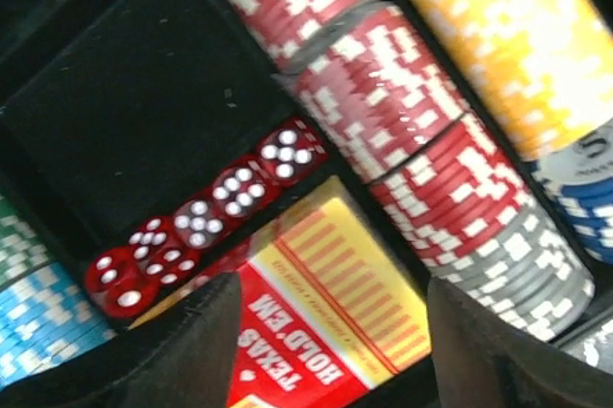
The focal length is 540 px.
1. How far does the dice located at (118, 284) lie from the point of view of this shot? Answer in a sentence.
The z-distance from the camera to the dice located at (118, 284) is 182 mm.
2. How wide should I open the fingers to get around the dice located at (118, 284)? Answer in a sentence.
The span of the dice located at (118, 284) from edge to edge is 18 mm.
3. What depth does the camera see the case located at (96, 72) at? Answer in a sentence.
The range from the camera to the case located at (96, 72) is 197 mm.
